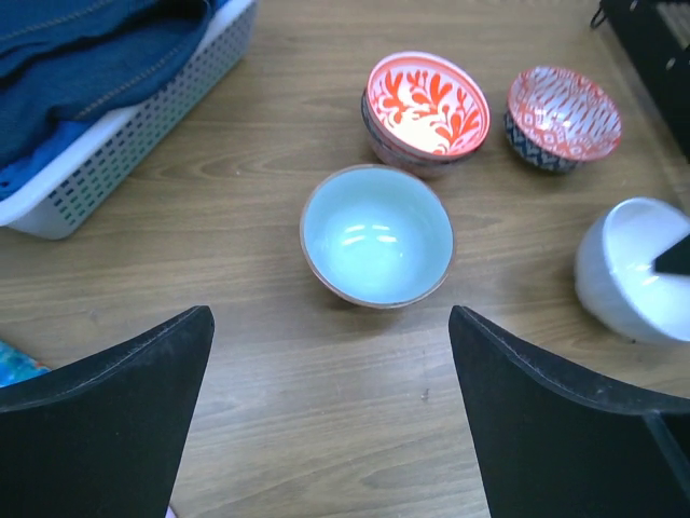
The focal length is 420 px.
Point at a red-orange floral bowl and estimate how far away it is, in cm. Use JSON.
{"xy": [427, 107], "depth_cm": 41.4}
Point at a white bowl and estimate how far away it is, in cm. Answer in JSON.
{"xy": [629, 227], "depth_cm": 36.2}
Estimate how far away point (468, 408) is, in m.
0.129
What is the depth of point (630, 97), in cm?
51.2
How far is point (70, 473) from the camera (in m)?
0.075
